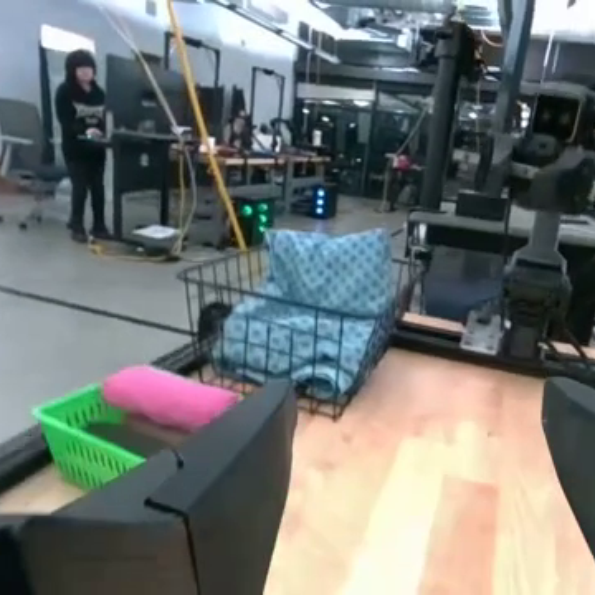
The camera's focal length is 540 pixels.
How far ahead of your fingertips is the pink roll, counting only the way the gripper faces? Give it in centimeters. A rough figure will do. 28cm
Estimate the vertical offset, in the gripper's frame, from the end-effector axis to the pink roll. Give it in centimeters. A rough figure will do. 17cm down
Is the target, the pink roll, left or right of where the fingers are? left
